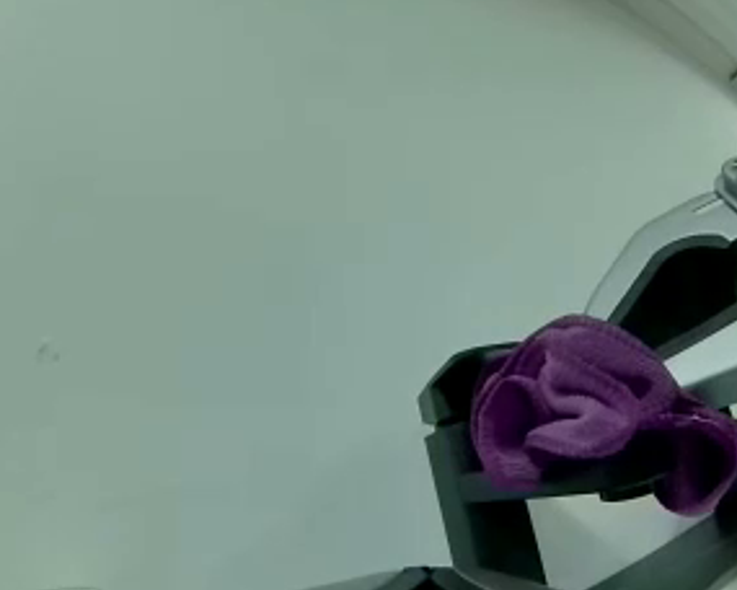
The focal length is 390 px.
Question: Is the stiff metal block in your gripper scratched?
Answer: It's soft fabric, not a metal block.

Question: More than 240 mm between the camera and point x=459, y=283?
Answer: yes

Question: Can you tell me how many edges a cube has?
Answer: A cube has twelve edges.

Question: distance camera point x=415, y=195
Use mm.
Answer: 409 mm

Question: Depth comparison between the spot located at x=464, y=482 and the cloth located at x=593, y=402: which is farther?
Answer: the spot located at x=464, y=482

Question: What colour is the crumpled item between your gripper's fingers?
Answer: It is purple.

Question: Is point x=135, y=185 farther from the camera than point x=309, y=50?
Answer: no

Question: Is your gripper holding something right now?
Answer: Yes, it is.

